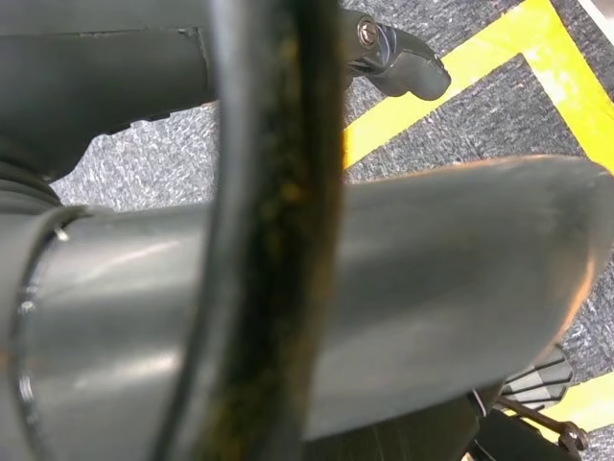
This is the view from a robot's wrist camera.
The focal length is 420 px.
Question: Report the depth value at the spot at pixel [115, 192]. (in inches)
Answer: In camera coordinates, the spot at pixel [115, 192] has a depth of 36.5 inches.

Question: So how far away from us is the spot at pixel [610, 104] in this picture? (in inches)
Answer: Measured from the camera, the spot at pixel [610, 104] is 19.4 inches away.

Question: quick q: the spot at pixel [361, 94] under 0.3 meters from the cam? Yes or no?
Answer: no

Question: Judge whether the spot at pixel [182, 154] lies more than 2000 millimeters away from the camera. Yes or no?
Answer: no

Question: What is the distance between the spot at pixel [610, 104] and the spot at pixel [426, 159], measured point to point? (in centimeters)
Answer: The spot at pixel [610, 104] and the spot at pixel [426, 159] are 24.0 centimeters apart.

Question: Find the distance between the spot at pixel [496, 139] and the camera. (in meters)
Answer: In camera coordinates, the spot at pixel [496, 139] has a depth of 0.549 meters.

